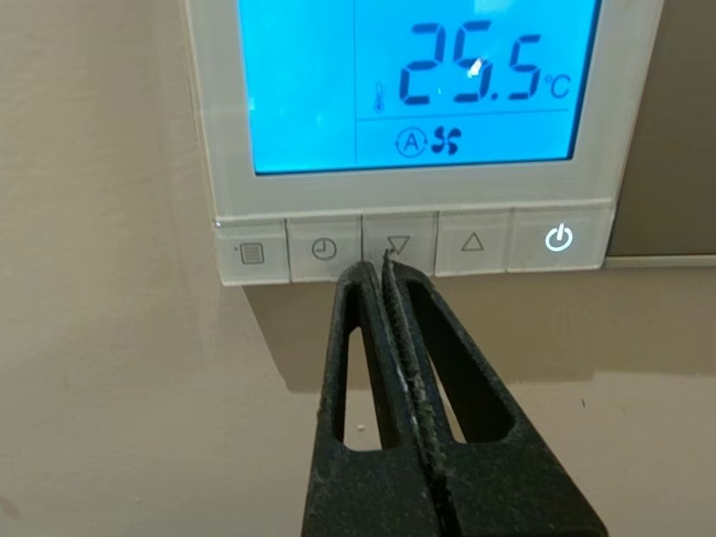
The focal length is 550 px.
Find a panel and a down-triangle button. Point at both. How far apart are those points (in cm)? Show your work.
Panel: pixel (414, 193), depth ≈ 10.9 cm
Down-triangle button: pixel (399, 246), depth ≈ 11.4 cm
Difference in the image plane ≈ 1.0 cm
Depth difference = 11.4 - 10.9 = 0.5 cm
Distance = sqrt(difference in the image plane^2 + depth difference^2) = sqrt(1.0^2 + 0.5^2) = 1.1 cm
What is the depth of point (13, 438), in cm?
16.3
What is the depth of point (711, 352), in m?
0.149
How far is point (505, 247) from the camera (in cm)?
11.4
